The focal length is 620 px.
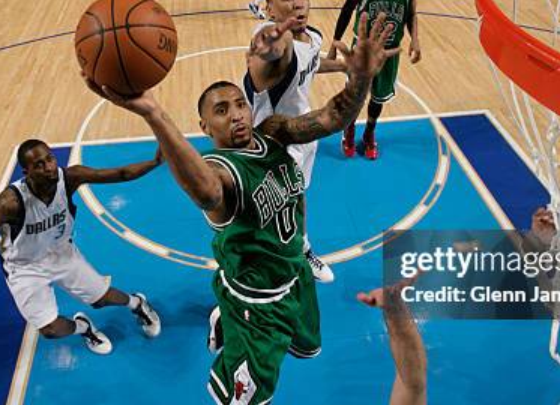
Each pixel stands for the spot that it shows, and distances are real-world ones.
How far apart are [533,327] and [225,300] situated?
2.02m

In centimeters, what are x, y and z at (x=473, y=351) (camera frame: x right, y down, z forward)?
(113, 86, 361)

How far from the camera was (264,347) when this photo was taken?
2757mm

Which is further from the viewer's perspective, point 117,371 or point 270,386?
point 117,371

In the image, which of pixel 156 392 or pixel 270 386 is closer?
pixel 270 386

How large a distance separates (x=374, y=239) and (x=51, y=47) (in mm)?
5144

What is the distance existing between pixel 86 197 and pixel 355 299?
2.33m

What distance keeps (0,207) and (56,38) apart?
5.26m

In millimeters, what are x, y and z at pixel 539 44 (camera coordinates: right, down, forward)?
(787, -479, 1819)

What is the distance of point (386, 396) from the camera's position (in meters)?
3.38

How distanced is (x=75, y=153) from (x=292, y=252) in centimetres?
326

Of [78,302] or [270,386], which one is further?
[78,302]

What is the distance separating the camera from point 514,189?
476 cm

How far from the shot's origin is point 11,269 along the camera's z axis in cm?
341

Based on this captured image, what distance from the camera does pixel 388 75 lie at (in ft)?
16.0

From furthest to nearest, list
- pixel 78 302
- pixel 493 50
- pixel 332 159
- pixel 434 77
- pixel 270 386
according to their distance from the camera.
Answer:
pixel 434 77 → pixel 332 159 → pixel 78 302 → pixel 270 386 → pixel 493 50

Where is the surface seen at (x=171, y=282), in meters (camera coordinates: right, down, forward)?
(-0.71, 0.53, 4.16)

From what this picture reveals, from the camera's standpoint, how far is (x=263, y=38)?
340 centimetres

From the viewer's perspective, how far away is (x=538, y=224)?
268 centimetres

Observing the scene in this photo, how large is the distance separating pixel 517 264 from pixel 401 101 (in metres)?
2.59

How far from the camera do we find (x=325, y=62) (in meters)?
4.07

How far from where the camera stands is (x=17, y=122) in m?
6.00

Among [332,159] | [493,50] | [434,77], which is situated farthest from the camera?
[434,77]
